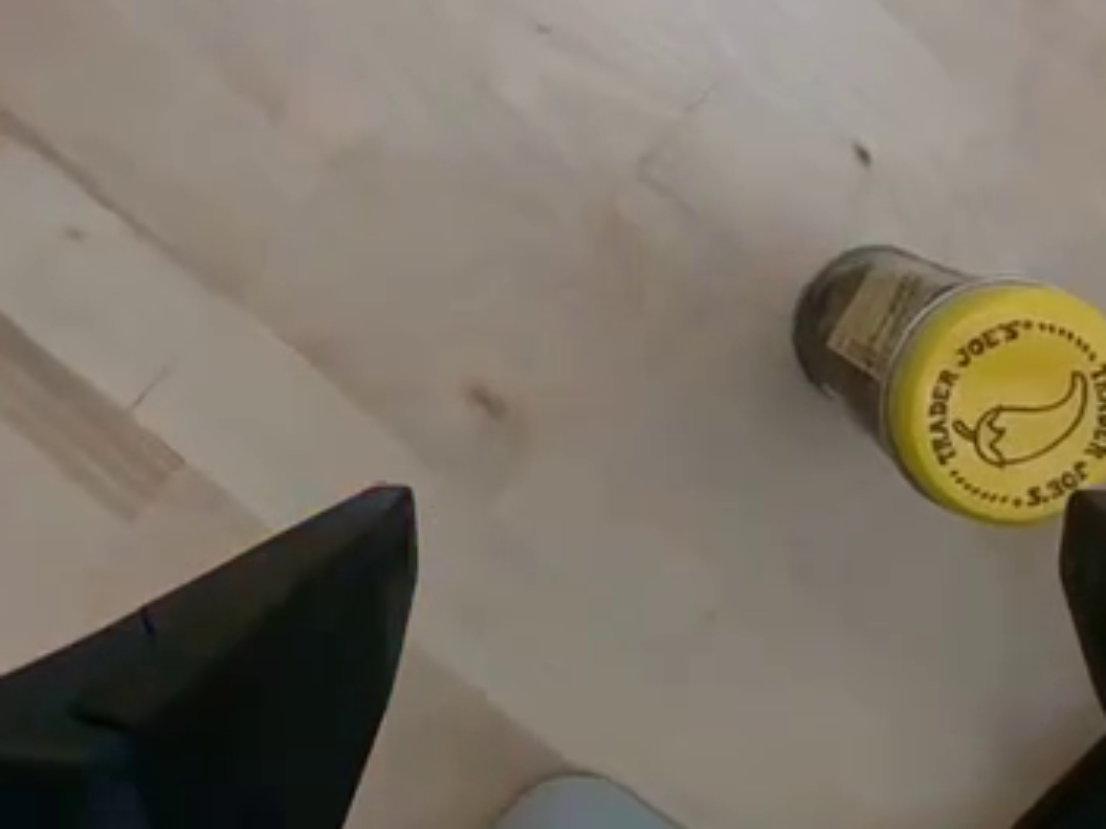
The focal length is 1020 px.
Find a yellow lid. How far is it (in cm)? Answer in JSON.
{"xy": [969, 384], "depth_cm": 19.8}
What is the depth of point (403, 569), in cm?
10.1
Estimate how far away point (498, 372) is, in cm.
30.0
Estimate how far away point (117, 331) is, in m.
0.29
